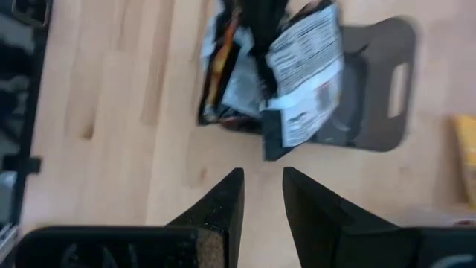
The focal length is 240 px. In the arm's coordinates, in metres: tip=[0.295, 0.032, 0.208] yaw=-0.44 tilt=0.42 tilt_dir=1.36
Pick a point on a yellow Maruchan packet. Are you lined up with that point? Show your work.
Yellow Maruchan packet: pixel (465, 121)
Where the gripper would land: (262, 157)
Gap right in the image ~ 0.247 m
Gap up in the image ~ 0.047 m
Image right, in the arm's axes = (cos(yaw), sin(yaw)) = (cos(-0.44), sin(-0.44)) = (0.905, -0.426)
Image up, in the arm's axes = (-sin(yaw), cos(yaw)) = (0.426, 0.905)
Move = gap right * image right + gap up * image up = 0.247 * (0.905, -0.426) + 0.047 * (0.426, 0.905) = (0.244, -0.063) m
Target = tip + move = (0.295, 0.032) + (0.244, -0.063) = (0.539, -0.031) m
Length of the move = sqrt(0.244**2 + (-0.063)**2) = 0.252 m
Lined up (within 0.02 m)? 0.252 >= 0.02, so no
